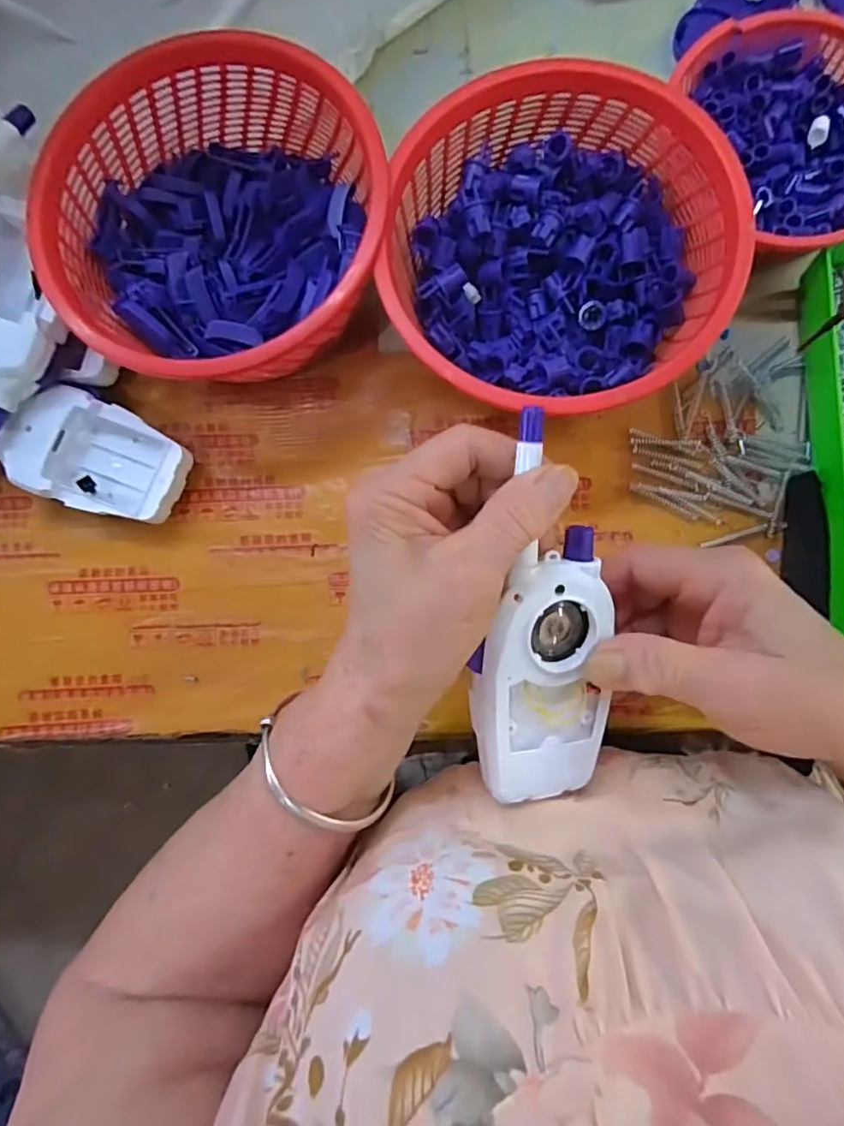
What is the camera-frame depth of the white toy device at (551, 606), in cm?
24.6
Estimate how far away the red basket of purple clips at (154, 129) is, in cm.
33.3
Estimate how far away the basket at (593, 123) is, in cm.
32.3
